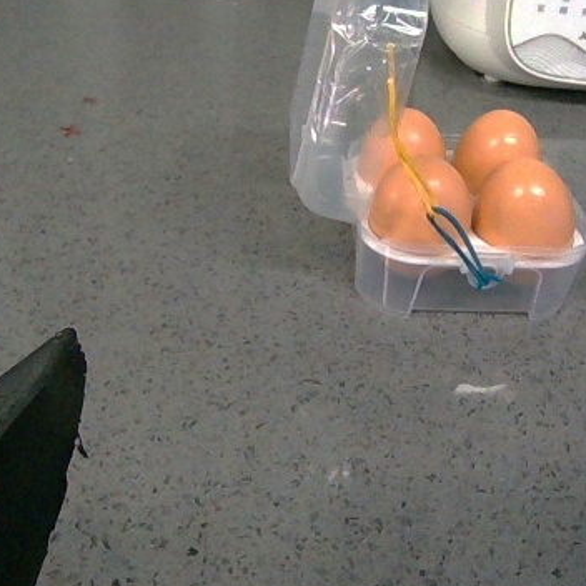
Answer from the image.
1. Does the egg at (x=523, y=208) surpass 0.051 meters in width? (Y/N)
N
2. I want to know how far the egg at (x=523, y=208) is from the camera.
That's 26.6 centimeters.
